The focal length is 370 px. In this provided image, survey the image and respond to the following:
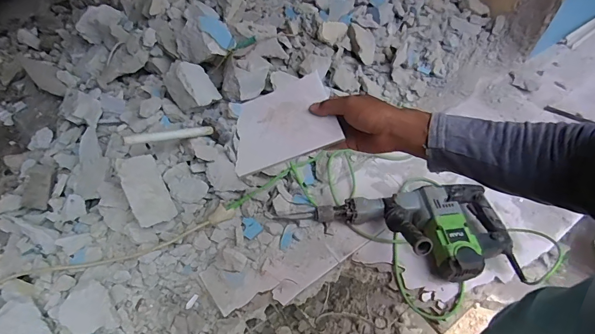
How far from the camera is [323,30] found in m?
1.315

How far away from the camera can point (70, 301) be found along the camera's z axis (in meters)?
0.878

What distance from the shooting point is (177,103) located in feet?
3.952

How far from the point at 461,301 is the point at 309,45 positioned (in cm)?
95.3

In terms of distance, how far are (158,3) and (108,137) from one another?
565mm

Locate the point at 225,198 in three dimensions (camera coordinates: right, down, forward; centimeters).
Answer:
(-19.8, 8.7, 103.4)

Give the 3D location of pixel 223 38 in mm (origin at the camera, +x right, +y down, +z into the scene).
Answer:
(-246, -425, 1240)

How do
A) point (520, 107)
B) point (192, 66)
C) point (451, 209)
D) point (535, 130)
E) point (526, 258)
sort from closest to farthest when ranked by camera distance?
point (535, 130)
point (451, 209)
point (526, 258)
point (192, 66)
point (520, 107)

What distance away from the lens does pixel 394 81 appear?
1375 millimetres

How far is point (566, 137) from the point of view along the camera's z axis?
414 mm

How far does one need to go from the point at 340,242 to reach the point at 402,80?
0.708 metres

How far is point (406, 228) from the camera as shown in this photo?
2.985 ft

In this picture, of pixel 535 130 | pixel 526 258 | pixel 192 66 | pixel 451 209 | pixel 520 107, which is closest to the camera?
pixel 535 130

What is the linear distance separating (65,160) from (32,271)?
1.273ft

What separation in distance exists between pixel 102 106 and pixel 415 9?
1262 mm

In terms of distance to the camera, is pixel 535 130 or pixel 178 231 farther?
pixel 178 231

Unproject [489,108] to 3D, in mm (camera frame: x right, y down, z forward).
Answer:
(693, -210, 1349)

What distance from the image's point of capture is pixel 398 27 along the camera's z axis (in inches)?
59.71

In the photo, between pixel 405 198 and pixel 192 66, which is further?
pixel 192 66

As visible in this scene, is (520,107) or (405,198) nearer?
(405,198)

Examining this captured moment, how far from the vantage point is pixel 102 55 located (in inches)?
58.59

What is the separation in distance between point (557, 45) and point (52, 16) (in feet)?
8.322

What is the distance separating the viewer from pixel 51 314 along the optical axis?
94.6 cm
